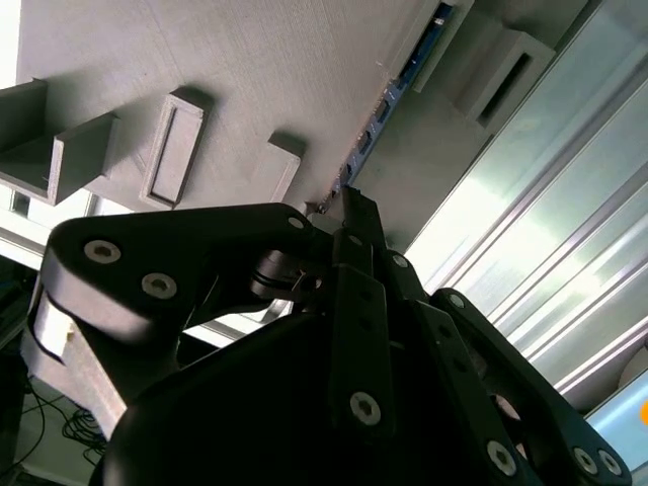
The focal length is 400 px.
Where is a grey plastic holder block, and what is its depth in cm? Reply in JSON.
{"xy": [187, 106], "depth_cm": 17.2}
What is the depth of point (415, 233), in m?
0.21
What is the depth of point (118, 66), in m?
0.18
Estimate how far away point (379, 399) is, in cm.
6.7
